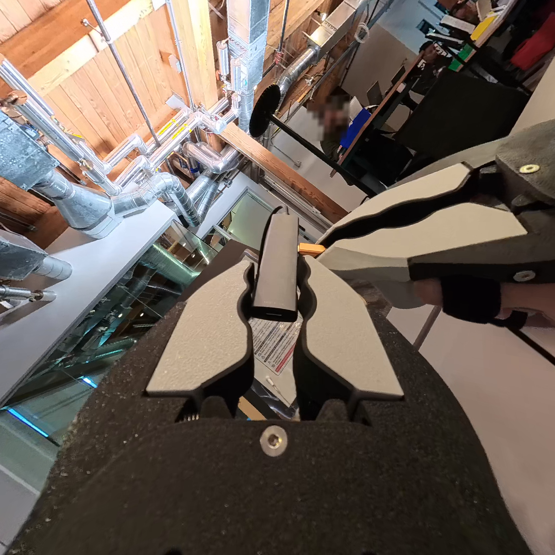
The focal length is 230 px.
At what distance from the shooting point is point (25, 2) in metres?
1.56

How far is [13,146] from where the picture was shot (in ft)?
4.79

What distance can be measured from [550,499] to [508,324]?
22.7 centimetres

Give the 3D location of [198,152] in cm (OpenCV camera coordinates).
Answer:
(-107.6, -169.1, 315.7)

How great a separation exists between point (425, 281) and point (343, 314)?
0.06 m

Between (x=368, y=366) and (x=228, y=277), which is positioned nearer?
(x=368, y=366)

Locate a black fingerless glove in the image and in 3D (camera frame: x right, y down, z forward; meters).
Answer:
(468, 300), at (0.090, 0.011, 0.109)

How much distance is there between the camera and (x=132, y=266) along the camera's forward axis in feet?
10.96

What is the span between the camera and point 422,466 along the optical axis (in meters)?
0.05

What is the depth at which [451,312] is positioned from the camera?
0.384 feet

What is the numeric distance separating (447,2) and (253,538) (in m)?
7.00

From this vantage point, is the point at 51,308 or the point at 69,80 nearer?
the point at 69,80

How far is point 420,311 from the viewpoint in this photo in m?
0.57

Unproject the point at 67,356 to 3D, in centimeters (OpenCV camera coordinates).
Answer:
(-311.9, 116.8, 345.3)

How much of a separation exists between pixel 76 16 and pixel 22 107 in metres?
0.96

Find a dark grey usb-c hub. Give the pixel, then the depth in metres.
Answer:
(277,261), 0.132 metres

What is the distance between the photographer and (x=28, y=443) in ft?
7.91

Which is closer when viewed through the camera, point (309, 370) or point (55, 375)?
point (309, 370)

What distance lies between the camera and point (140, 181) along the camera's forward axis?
2896mm
